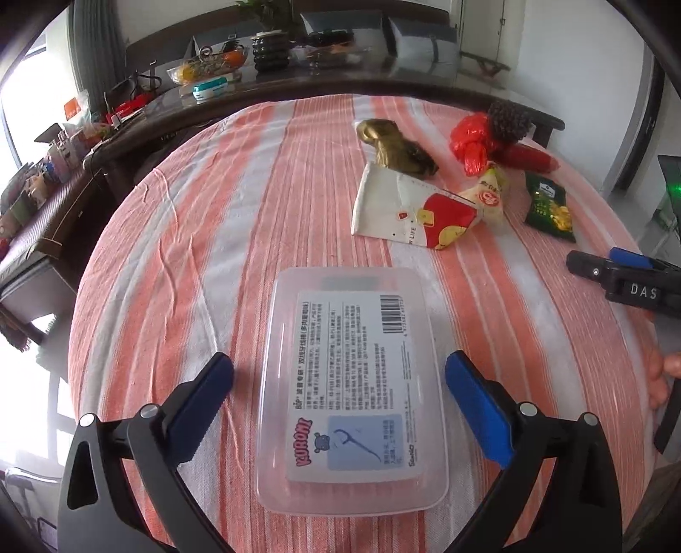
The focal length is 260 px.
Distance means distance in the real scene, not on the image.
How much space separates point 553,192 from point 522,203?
0.048 meters

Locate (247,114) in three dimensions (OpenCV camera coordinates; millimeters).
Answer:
(-134, -246, 301)

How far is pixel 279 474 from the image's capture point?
3.35 inches

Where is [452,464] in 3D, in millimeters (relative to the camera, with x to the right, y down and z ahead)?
(48, 77, 85)

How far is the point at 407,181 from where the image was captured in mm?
153

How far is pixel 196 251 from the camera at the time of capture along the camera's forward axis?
15.6 cm

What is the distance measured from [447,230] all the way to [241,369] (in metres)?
0.139

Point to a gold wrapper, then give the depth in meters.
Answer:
(395, 146), 0.197 meters

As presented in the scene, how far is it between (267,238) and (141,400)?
0.125 metres

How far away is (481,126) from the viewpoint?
0.206m

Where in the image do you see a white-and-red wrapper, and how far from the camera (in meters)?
(408, 209), 0.149 meters

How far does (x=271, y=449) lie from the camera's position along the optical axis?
9.1 centimetres

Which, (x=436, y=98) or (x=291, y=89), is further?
(x=436, y=98)

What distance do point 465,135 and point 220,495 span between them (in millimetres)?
327

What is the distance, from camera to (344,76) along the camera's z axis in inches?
16.09

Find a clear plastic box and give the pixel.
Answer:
(353, 383)

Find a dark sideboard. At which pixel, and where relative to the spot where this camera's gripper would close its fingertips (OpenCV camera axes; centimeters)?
(264,85), offset (-14.6, -42.0, 25.0)

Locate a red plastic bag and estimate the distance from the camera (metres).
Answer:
[473, 141], 0.199 metres

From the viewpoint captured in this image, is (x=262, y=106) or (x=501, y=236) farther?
(x=262, y=106)

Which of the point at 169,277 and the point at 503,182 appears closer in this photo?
the point at 169,277

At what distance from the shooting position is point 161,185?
0.707ft

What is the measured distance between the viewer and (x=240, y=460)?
0.287 feet
